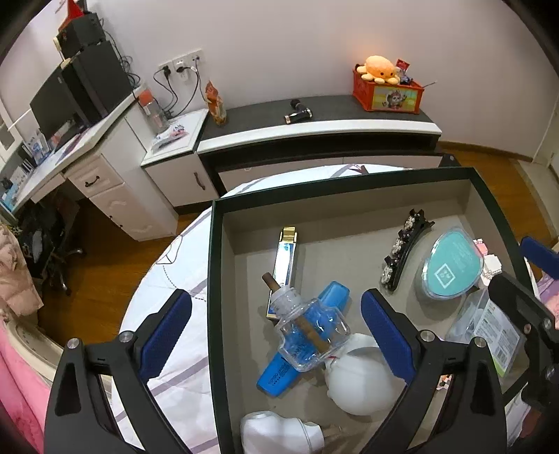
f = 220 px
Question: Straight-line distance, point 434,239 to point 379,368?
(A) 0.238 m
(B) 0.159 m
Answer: (B)

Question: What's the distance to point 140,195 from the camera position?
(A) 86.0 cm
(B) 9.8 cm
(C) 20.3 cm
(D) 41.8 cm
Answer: (A)

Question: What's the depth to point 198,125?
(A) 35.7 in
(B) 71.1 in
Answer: (A)

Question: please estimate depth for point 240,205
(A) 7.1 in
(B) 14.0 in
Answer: (A)

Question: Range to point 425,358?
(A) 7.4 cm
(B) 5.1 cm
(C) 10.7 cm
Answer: (B)

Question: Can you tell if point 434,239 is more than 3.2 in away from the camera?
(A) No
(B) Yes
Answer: (B)

